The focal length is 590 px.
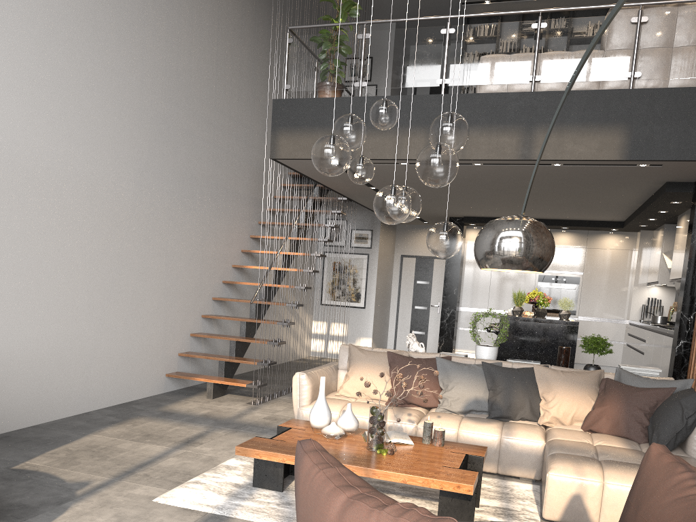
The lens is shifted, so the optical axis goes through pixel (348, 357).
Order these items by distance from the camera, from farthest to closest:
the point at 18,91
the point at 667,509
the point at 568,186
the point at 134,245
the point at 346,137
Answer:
the point at 568,186
the point at 134,245
the point at 18,91
the point at 346,137
the point at 667,509

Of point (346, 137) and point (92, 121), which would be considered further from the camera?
point (92, 121)

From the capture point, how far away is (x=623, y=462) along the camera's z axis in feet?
12.5

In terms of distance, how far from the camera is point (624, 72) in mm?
5235

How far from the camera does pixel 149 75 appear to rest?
6.08 meters

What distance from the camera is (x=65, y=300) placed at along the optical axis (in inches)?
210

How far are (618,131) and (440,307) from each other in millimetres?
6501

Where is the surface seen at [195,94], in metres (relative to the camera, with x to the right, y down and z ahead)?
(-1.76, -3.05, 6.88)

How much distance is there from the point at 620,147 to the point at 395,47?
2349mm

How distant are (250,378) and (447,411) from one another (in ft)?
13.1

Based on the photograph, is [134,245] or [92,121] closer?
[92,121]

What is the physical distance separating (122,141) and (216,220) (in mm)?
1904

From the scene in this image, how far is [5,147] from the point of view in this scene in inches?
180

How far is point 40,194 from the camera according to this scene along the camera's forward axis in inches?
195

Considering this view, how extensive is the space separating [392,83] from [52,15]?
9.93 feet

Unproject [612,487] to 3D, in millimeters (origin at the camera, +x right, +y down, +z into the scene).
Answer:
(1568, 771, 3533)

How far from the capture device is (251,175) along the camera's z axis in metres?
8.35

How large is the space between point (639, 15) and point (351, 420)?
4346mm

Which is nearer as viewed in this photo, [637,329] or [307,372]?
[307,372]

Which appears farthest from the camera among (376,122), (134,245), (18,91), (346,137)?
(134,245)

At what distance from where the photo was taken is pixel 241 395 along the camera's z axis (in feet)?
23.1

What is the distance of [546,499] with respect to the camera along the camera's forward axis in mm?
3658

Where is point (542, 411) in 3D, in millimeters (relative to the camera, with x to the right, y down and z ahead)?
(1585, 438, 4858)
